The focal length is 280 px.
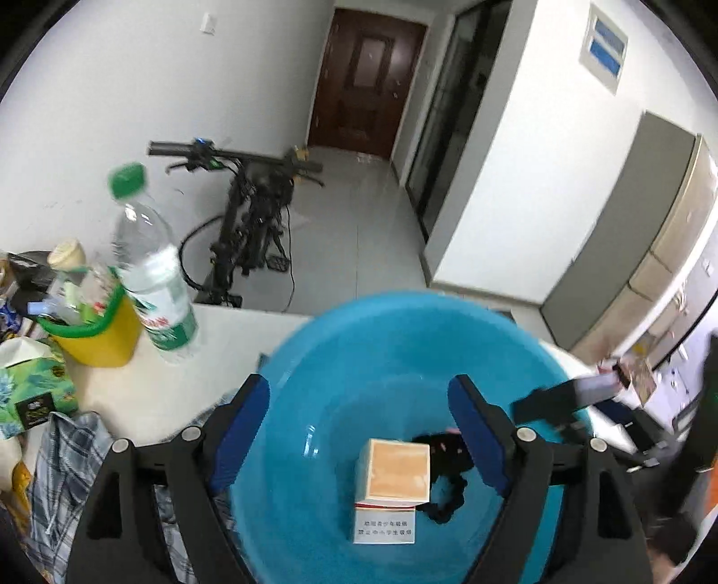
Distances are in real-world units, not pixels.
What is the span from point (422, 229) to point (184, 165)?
2.024 meters

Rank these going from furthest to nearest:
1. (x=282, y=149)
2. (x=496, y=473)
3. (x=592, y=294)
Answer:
(x=282, y=149)
(x=592, y=294)
(x=496, y=473)

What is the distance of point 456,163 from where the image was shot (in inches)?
69.75

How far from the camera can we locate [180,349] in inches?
9.82

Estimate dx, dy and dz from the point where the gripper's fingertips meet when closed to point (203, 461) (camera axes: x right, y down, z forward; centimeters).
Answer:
(-4.5, 1.2, -6.9)

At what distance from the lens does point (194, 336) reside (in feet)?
0.868

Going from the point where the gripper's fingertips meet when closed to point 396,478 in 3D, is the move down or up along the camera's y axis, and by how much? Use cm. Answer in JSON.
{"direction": "down", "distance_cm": 9.5}

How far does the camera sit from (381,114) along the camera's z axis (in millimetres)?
3085

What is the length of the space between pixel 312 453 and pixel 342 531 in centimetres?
8.1

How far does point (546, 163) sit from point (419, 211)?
140.4cm

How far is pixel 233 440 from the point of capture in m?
0.075

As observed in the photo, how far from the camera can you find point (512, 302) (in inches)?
68.38

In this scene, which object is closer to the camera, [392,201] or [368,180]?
[392,201]

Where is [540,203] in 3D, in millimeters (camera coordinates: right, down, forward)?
(1007, -551, 1213)

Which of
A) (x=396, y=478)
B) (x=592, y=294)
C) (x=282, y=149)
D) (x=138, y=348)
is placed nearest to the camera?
(x=396, y=478)

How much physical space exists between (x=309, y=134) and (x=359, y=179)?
53.53 inches

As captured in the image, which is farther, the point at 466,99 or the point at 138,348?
the point at 466,99

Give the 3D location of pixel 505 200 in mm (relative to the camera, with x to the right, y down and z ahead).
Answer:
(770, -542, 1233)

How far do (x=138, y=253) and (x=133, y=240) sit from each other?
12 millimetres

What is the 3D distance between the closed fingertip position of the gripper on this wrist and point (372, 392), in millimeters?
171

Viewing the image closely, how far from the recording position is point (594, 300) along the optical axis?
4.030 ft

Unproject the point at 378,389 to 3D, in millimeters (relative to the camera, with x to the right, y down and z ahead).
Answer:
(22, 95, 293)

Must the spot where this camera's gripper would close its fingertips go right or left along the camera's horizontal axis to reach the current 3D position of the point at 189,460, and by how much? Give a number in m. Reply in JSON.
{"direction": "left", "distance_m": 0.048}

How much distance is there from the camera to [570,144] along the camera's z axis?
930 mm

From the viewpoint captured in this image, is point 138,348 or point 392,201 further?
point 392,201

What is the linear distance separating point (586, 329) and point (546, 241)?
0.616 metres

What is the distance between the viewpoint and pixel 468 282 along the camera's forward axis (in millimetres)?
1653
